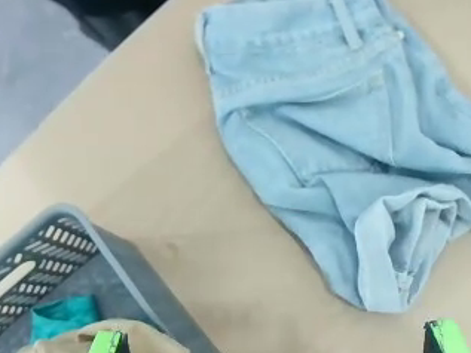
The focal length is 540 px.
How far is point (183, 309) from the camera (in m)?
0.464
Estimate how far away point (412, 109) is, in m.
0.425
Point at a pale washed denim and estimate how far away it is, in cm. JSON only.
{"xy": [346, 126], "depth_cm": 44.0}
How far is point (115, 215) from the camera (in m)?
0.493
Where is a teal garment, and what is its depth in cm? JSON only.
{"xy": [52, 319], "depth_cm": 45.8}
